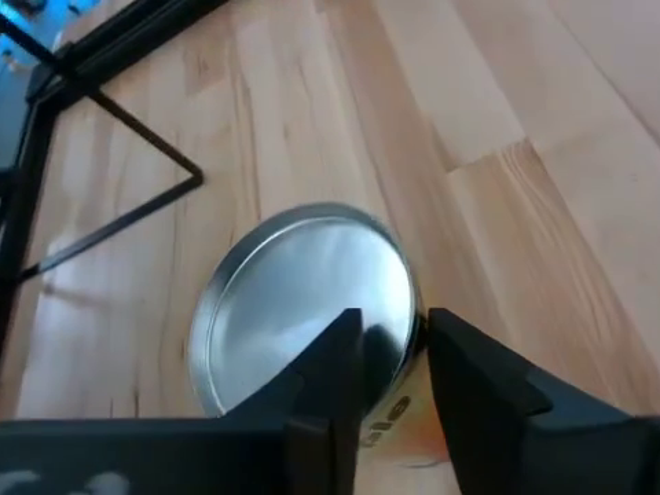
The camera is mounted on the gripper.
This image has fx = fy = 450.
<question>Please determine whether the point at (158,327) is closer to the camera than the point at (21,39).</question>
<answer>no</answer>
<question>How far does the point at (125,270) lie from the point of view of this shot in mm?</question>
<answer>323mm</answer>
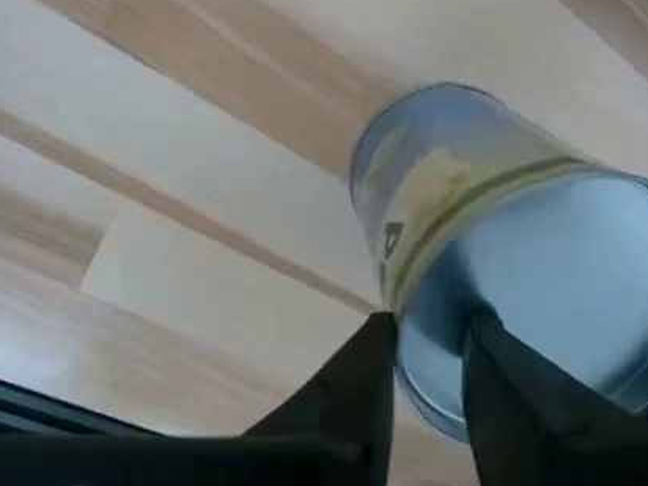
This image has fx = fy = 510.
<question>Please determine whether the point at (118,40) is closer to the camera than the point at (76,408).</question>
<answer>yes</answer>
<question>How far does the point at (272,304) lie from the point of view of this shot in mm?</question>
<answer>195mm</answer>
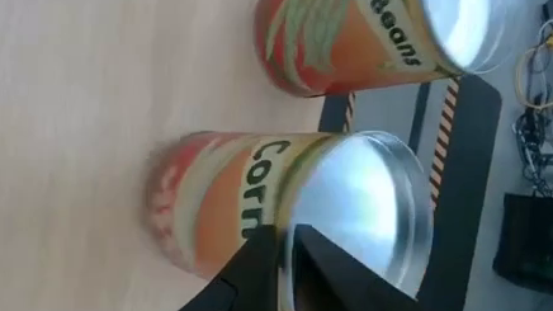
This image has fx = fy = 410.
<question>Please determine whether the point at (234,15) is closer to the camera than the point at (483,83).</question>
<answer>yes</answer>
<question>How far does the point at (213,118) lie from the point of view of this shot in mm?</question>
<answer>201mm</answer>
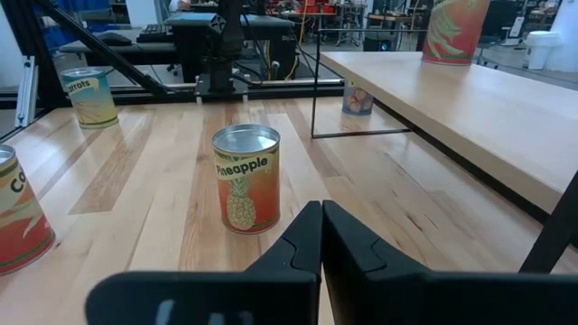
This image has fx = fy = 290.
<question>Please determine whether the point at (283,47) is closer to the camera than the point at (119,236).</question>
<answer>no</answer>
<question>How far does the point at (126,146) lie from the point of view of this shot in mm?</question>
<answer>498mm</answer>
